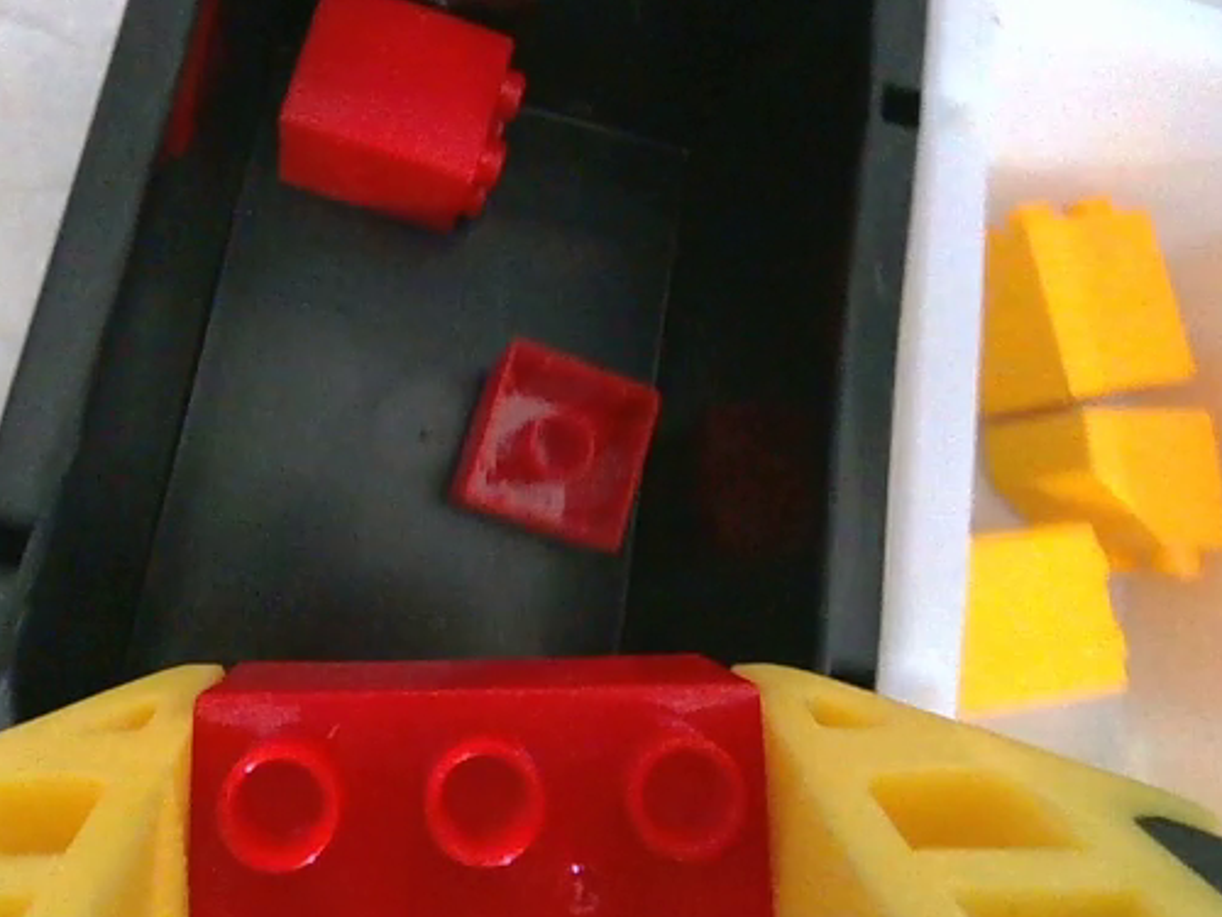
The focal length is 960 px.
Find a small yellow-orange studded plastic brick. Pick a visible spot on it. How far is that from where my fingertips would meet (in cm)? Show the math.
Where the fingertips would meet: at (480, 723), depth ≈ 9.3 cm
Small yellow-orange studded plastic brick: at (1081, 326), depth ≈ 19.9 cm
Forward = object depth - fingertip depth = 19.9 - 9.3 = 10.6 cm
Right of the fingertips ≈ 12.7 cm
Down from the fingertips ≈ -4.2 cm
Distance = sqrt(forward^2 + right^2 + down^2) = sqrt(10.6^2 + 12.7^2 + (-4.2)^2) = 17.1 cm
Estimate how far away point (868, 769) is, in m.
0.07
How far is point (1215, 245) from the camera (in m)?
0.21
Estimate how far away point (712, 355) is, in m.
0.19
